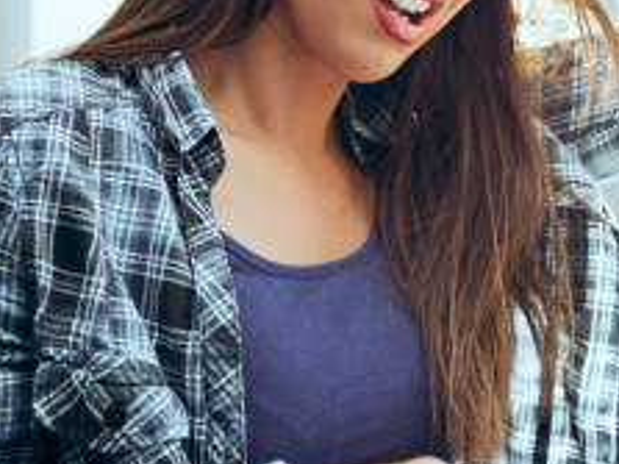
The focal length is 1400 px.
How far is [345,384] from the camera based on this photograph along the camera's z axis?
3.78ft

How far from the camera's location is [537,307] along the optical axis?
1.27 meters

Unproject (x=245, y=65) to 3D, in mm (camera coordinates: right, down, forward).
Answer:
(-58, -154, 1307)

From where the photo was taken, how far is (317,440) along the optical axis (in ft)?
3.69

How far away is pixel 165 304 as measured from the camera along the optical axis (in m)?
1.03

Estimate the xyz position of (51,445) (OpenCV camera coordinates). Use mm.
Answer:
(-162, 135, 932)

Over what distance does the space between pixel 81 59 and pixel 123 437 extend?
380 millimetres

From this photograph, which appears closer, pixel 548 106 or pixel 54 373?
pixel 54 373

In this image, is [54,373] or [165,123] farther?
[165,123]

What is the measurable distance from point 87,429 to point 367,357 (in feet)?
1.08

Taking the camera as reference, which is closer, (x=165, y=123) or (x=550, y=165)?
(x=165, y=123)

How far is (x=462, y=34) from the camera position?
4.56 feet

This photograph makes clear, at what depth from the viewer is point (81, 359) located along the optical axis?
915mm

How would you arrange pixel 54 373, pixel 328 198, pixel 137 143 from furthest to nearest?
pixel 328 198 → pixel 137 143 → pixel 54 373

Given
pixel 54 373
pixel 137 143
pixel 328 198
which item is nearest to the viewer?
pixel 54 373

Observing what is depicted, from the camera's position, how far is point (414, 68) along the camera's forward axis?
1.39 metres

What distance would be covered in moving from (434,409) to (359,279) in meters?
0.14

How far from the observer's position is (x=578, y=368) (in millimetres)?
1262

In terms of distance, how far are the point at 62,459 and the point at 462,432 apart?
36 cm

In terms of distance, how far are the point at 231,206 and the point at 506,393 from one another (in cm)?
28

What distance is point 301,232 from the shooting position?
125 centimetres

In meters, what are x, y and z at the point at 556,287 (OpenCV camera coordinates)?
(0.23, 0.05, 1.29)

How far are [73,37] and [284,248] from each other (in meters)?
1.41
